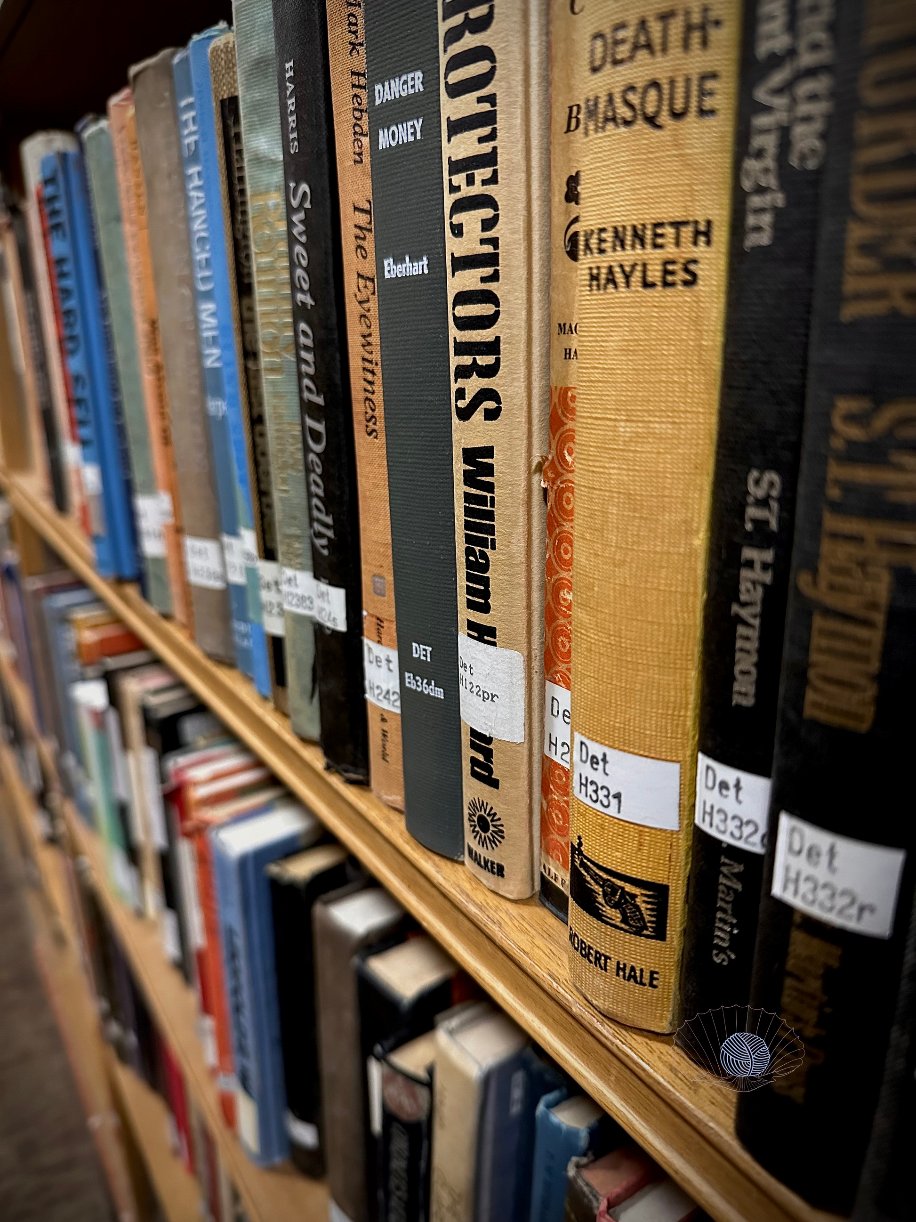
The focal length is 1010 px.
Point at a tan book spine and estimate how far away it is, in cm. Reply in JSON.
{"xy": [148, 339], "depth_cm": 38.3}
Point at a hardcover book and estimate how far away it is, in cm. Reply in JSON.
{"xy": [249, 347], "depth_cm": 30.6}
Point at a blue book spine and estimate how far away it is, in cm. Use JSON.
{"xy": [227, 340], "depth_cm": 32.2}
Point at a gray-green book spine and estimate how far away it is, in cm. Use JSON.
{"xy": [126, 353], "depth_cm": 41.2}
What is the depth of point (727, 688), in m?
0.20
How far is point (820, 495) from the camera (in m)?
0.17
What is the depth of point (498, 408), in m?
0.22
